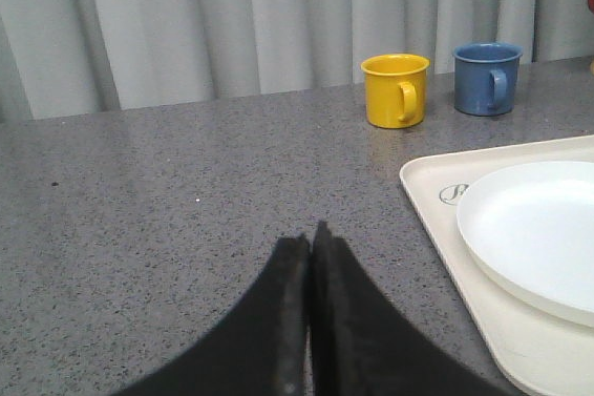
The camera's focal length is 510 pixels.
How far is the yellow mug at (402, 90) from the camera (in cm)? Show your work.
True span ~ 6.6 cm
Opposite edges: (365, 90), (425, 90)
Span in the image = 425 - 365 = 60 px
Depth = focal length * true span / span in the image = 510 * 6.6 / 60 = 56.1 cm
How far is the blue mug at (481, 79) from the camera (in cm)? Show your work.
True span ~ 6.7 cm
Opposite edges: (454, 79), (516, 79)
Span in the image = 516 - 454 = 62 px
Depth = focal length * true span / span in the image = 510 * 6.7 / 62 = 55.1 cm
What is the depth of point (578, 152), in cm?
49.1
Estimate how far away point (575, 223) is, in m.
0.393
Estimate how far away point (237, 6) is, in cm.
69.1
